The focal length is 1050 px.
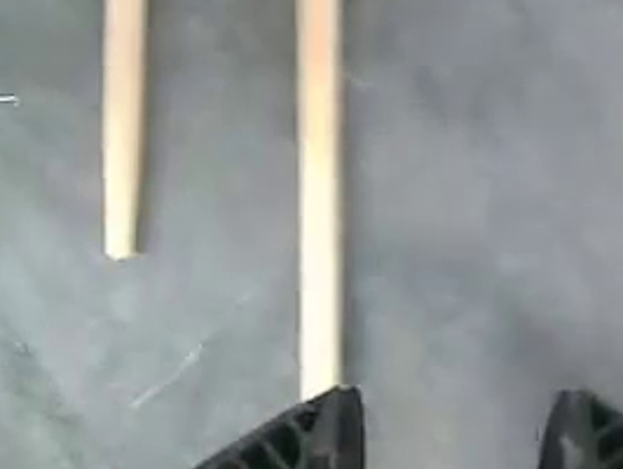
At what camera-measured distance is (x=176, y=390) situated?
0.558 ft

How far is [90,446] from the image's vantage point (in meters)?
0.173

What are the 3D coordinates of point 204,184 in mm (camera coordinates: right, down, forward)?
(-16, -8, 164)

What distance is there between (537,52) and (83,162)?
0.071 m

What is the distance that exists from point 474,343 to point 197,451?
4.7 centimetres

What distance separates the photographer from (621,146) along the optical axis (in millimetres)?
157

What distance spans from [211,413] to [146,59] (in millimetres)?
56

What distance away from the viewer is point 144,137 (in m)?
0.164

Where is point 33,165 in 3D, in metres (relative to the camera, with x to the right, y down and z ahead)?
(-0.041, -0.010, 0.167)

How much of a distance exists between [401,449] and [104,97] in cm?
7.1

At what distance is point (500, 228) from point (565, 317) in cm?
1.8

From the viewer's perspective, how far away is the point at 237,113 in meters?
0.162

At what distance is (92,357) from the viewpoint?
0.171m

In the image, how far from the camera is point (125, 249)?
0.546ft

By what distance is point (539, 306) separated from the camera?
0.531 ft

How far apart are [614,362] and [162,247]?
2.86 inches

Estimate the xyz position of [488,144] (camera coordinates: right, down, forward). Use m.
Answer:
(0.027, -0.014, 0.159)

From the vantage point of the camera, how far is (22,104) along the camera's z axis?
16.6 cm
